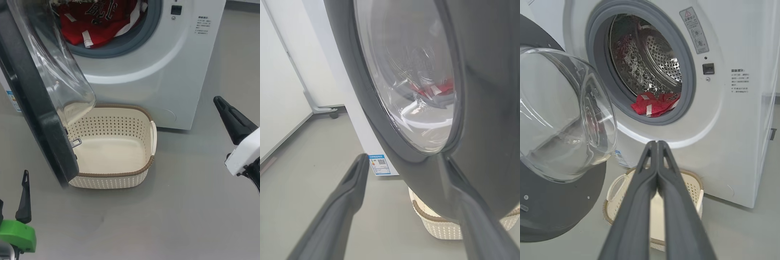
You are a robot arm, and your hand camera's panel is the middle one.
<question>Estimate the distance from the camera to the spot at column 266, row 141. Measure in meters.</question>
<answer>0.923m</answer>
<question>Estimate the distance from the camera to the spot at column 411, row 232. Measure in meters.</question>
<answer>0.480m</answer>
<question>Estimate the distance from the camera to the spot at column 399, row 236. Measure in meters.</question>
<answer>0.477m</answer>
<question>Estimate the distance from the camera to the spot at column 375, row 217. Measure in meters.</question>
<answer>0.544m</answer>
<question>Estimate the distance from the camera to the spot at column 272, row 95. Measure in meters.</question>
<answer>0.968m</answer>
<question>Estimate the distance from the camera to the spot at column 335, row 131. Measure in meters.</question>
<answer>1.073m</answer>
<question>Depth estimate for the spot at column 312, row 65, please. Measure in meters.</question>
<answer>1.086m</answer>
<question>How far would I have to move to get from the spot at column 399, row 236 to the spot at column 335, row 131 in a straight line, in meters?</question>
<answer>0.749m</answer>
